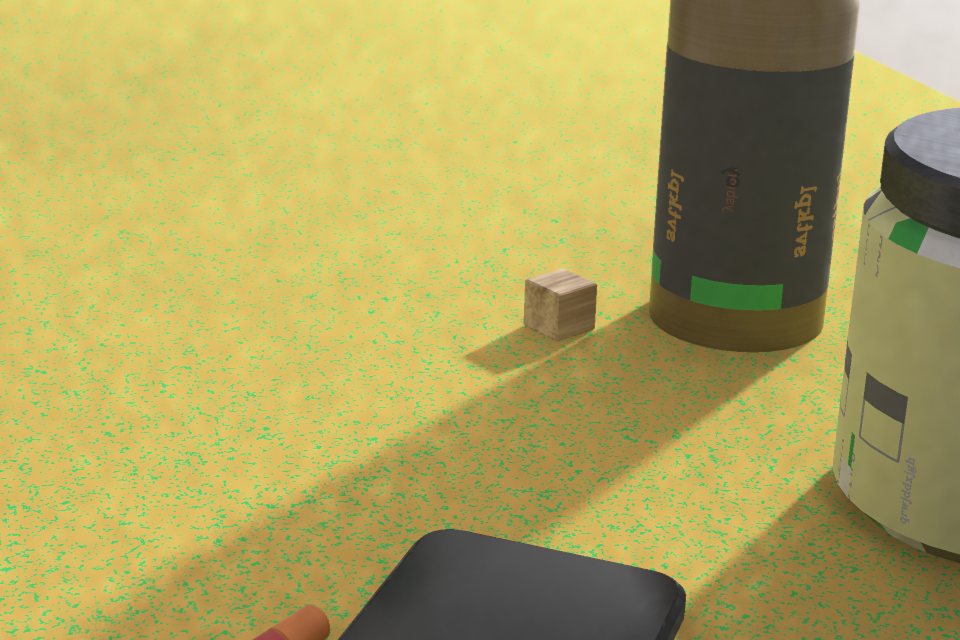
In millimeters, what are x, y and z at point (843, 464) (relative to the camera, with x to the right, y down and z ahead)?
(98, 39, 461)

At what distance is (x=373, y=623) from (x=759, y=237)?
21.0 centimetres

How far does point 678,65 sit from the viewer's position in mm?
539

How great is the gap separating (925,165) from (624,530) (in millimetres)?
122

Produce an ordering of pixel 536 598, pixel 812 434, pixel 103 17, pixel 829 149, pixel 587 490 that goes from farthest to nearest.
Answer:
pixel 103 17 → pixel 829 149 → pixel 812 434 → pixel 587 490 → pixel 536 598

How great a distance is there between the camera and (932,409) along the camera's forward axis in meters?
0.425

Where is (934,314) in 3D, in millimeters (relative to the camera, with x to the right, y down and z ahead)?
(111, -1, 417)

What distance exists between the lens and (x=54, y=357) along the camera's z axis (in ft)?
1.781

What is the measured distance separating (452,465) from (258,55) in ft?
1.489

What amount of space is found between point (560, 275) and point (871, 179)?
21.2cm

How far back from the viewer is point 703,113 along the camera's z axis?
1.753 ft

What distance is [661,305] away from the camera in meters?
0.572

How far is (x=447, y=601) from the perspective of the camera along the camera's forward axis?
404mm

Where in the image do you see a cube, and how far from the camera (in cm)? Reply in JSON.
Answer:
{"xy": [560, 304], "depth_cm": 55.8}

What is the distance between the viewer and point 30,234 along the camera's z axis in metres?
0.642

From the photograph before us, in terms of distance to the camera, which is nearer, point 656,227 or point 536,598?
point 536,598

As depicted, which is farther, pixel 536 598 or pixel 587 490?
pixel 587 490

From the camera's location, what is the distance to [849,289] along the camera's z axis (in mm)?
611
